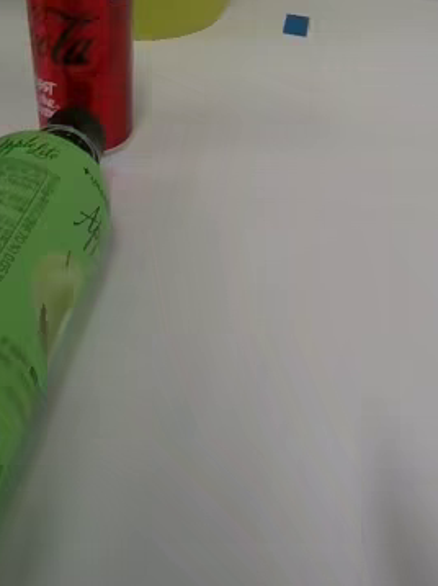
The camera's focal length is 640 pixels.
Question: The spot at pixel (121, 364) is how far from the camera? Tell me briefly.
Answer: Estimated at 26.2 cm.

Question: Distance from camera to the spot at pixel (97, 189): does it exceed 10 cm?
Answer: yes

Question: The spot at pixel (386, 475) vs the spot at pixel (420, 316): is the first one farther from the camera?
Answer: no

